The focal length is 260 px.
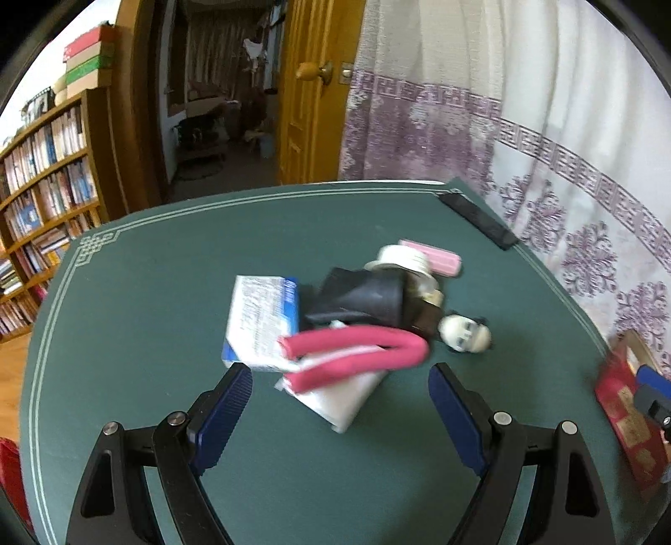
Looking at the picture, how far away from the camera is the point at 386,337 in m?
0.18

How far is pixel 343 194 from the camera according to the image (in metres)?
0.39

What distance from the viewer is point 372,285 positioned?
0.20 metres

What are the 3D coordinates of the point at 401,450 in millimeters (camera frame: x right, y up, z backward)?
(44, -110, -151)

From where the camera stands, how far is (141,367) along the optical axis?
0.16 m

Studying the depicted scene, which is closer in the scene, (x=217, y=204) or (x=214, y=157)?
(x=217, y=204)

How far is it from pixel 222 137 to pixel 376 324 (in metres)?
3.10

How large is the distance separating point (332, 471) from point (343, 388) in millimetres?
58

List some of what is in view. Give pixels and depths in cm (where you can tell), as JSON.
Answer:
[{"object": "bent pink foam tube", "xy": [377, 360], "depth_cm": 17.2}, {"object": "pink roller", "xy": [432, 260]}, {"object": "white spool", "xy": [403, 260], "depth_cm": 20.8}, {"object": "black pouch", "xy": [361, 300], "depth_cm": 20.0}, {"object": "small panda toy", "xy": [464, 333], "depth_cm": 19.9}, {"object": "flat white pack", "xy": [340, 398], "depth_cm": 15.6}]

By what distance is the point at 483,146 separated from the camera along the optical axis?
0.39 m

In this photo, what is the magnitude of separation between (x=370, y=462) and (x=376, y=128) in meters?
0.58

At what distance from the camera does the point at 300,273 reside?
259 millimetres

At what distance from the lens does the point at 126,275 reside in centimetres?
22.2

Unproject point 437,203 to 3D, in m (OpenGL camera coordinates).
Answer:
(0.181, 0.162, -0.427)

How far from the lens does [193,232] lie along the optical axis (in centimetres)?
28.3

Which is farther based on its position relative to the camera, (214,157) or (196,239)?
(214,157)

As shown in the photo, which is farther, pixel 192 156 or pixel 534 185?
pixel 192 156

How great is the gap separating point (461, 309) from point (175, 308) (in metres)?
0.29
